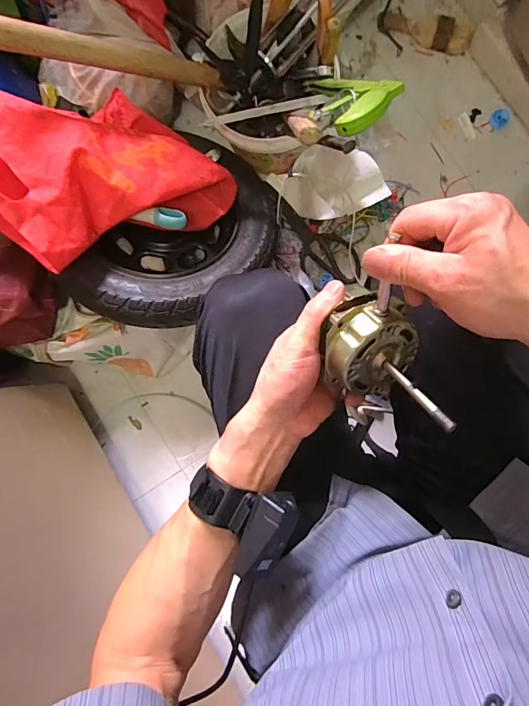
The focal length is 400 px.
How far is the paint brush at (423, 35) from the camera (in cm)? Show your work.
Edges: (383, 23), (472, 37)
Physical span across the view ≈ 17.4 cm
Span in the image = √((472 − 383)² + (37 − 23)²) = 90 px
Depth = focal length × physical span / span in the image = 400 × 17.4 / 90 = 77.3 cm
